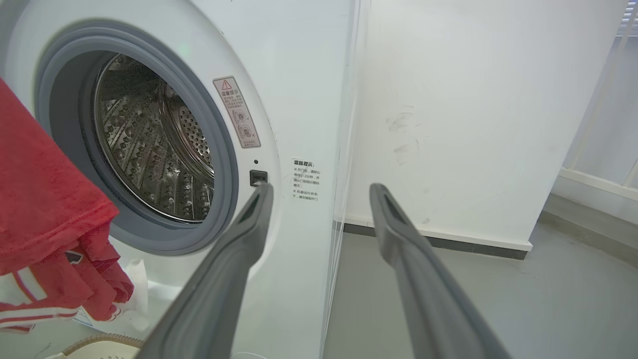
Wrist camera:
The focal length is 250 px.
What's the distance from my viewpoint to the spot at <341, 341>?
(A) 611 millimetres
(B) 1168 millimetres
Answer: (A) 611 millimetres
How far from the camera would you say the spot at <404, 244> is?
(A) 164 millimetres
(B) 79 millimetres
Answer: (B) 79 millimetres
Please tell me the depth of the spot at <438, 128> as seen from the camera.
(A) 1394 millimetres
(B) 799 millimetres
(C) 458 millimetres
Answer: (B) 799 millimetres
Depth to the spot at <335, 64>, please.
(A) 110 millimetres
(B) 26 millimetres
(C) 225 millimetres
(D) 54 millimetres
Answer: (C) 225 millimetres
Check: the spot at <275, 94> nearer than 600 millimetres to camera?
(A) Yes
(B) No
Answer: (A) Yes
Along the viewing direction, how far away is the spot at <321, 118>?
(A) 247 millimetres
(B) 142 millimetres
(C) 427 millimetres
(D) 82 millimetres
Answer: (A) 247 millimetres
